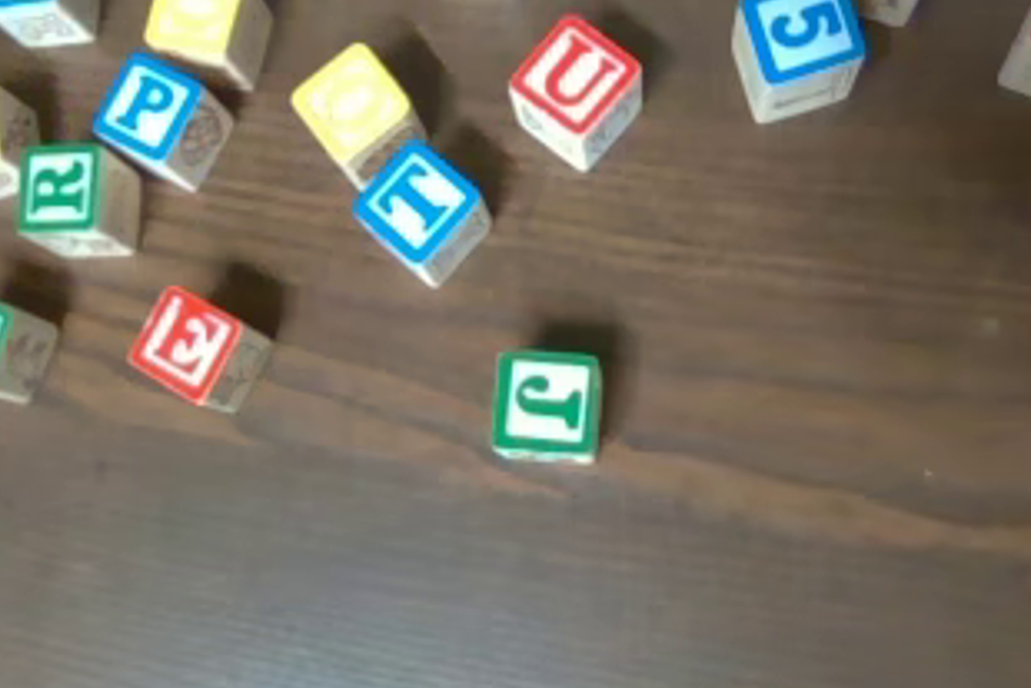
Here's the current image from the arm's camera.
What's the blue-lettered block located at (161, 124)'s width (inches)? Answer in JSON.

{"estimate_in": 1.6}

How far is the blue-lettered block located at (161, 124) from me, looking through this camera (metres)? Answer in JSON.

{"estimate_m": 0.354}

